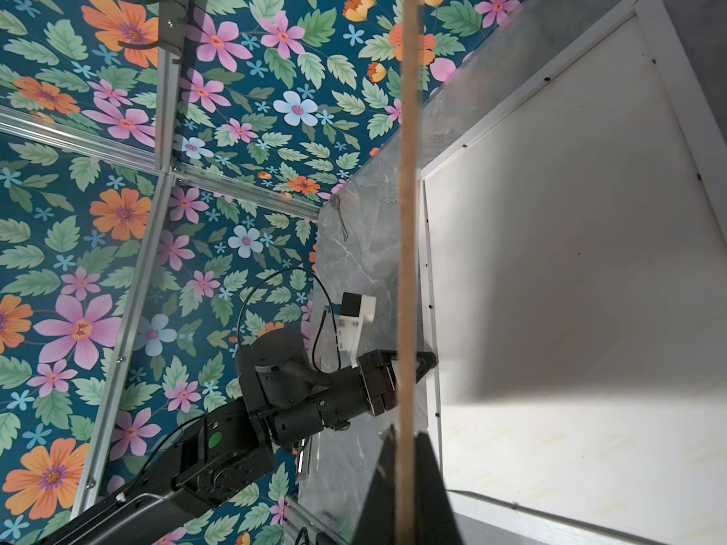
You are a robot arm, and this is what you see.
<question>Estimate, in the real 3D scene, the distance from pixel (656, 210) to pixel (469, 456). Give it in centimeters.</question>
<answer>31.1 cm</answer>
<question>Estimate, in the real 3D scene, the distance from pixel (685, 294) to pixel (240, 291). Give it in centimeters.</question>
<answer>91.6 cm</answer>
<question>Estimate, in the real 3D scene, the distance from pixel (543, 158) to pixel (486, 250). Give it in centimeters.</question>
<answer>12.0 cm</answer>
